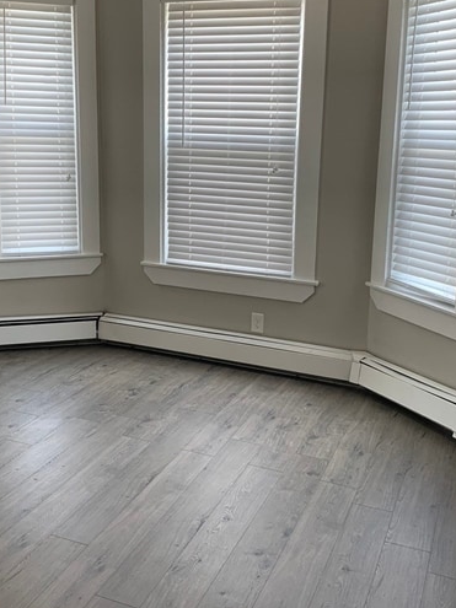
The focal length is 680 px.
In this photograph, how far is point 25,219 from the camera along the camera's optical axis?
419 centimetres

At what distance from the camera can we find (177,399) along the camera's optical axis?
3.71m

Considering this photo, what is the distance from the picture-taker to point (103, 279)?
445 centimetres

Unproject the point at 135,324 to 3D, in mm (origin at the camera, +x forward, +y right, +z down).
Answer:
(4351, -593, 132)

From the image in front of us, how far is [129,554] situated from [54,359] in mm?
1983

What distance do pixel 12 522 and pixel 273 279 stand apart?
204cm

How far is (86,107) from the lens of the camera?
4.10 metres

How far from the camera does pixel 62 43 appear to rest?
3.98 m

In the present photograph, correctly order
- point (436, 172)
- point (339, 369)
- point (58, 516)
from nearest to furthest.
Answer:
point (58, 516)
point (436, 172)
point (339, 369)

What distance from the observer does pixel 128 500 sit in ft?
9.04

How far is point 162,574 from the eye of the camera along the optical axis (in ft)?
7.73

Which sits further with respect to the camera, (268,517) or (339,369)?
(339,369)

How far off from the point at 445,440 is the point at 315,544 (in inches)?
43.3

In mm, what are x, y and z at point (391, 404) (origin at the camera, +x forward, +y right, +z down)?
(3737, 867, 531)

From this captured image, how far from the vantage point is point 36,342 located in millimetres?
4326

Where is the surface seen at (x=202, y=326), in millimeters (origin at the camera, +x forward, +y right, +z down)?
(4278, -164, 135)

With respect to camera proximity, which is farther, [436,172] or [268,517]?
[436,172]

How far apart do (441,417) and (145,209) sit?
2.09 meters

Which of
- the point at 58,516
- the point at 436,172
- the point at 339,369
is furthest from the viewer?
the point at 339,369

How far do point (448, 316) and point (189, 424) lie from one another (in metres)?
1.36

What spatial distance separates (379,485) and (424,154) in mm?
1594

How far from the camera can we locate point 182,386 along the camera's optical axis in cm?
388

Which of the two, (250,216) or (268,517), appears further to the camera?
(250,216)
